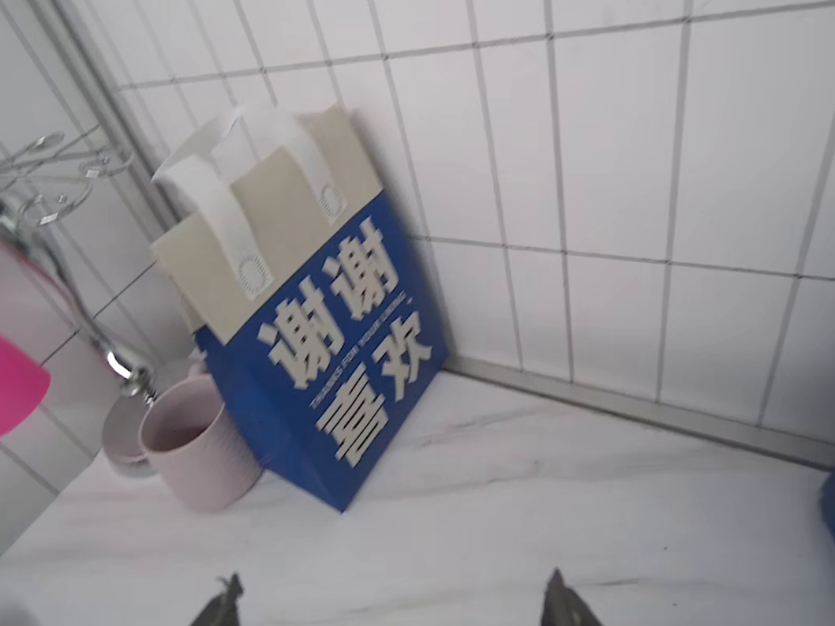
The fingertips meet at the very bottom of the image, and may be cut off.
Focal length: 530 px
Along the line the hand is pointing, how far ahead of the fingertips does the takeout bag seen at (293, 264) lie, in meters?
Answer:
0.317 meters.
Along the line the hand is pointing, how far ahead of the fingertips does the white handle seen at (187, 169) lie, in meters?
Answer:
0.297 meters.
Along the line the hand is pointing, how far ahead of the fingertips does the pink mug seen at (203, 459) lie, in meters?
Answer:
0.314 meters.
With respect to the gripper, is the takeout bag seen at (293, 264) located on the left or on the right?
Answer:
Left.
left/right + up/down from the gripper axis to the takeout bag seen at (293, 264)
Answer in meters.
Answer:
0.078 meters left, 0.059 meters down.
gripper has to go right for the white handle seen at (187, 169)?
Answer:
No.
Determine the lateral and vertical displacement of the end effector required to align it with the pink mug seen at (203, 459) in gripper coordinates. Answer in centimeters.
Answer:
17.3 centimeters left, 23.3 centimeters down.
